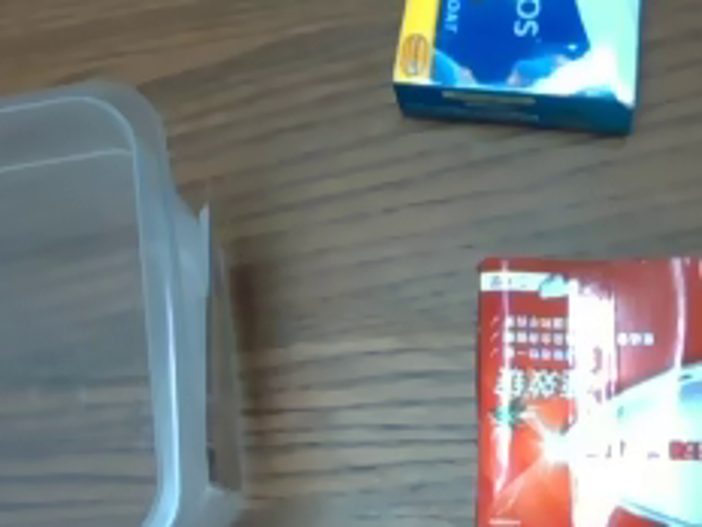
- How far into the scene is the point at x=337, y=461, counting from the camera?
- Looking through the camera, the point at x=337, y=461 is about 33.3 cm away.
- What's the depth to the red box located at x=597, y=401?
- The depth of the red box located at x=597, y=401 is 29.4 cm.
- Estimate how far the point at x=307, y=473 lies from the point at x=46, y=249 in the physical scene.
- distance from the point at x=46, y=249 to the point at x=307, y=473 is roughly 13.0 cm
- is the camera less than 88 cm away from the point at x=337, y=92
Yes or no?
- yes
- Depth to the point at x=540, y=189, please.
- The image puts the point at x=540, y=189 at a depth of 34.7 cm.
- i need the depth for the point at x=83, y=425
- Along the camera's viewing axis, the point at x=83, y=425 is 35.2 cm out.
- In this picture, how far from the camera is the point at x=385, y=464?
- From the lens, the point at x=385, y=464 is about 33.0 cm away.
